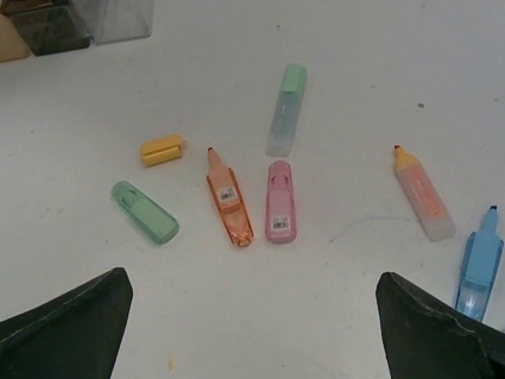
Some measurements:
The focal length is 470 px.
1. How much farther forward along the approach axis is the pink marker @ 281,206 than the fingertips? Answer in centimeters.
19.6 cm
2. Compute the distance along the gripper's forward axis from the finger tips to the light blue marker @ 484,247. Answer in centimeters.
14.3 cm
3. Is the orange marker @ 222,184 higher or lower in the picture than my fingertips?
Higher
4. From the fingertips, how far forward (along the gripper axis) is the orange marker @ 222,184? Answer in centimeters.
22.4 cm
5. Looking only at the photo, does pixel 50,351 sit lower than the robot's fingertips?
Yes
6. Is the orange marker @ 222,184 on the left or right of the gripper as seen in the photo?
Left
